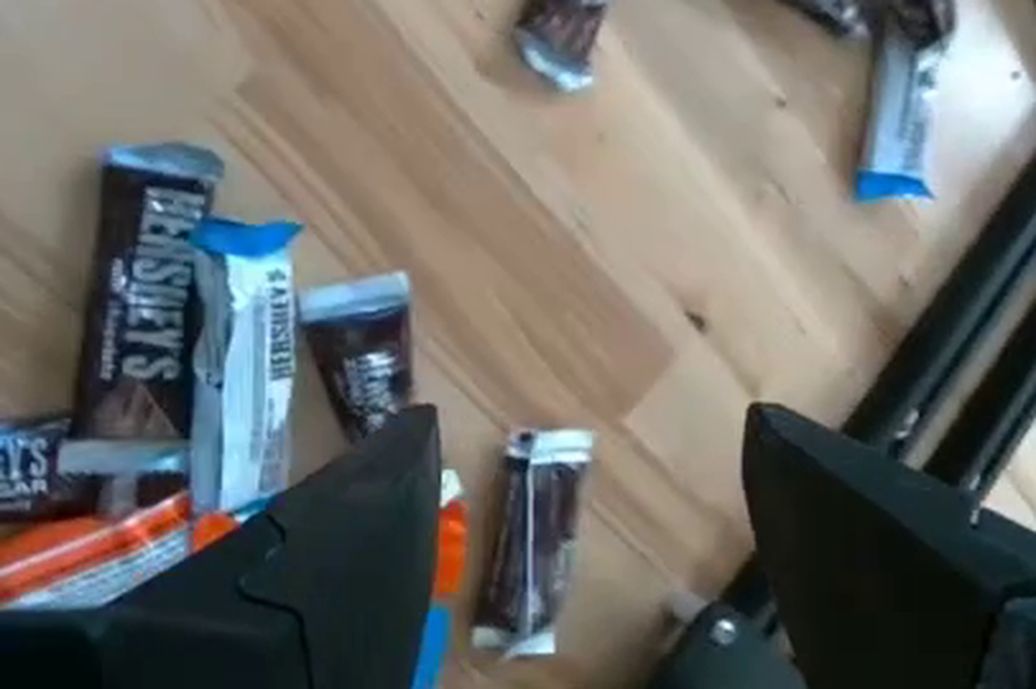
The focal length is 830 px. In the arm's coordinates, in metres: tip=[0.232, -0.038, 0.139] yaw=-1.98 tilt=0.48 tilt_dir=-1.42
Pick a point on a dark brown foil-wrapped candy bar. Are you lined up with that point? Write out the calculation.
Dark brown foil-wrapped candy bar: at (547, 452)
Spot straight below the gripper: (358, 307)
Offset right in the picture ~ 0.064 m
Offset up in the picture ~ -0.053 m
Picture right, in the arm's axes = (cos(yaw), sin(yaw)) = (cos(-1.98), sin(-1.98)) = (-0.398, -0.917)
Picture up, in the arm's axes = (-sin(yaw), cos(yaw)) = (0.917, -0.398)
Move = offset right * picture right + offset up * picture up = 0.064 * (-0.398, -0.917) + (-0.053) * (0.917, -0.398) = (-0.074, -0.038) m
New position = tip + move = (0.232, -0.038) + (-0.074, -0.038) = (0.158, -0.076) m
Length of the move = sqrt((-0.074)**2 + (-0.038)**2) = 0.083 m
Lined up (within 0.02 m)? 0.083 >= 0.02, so no
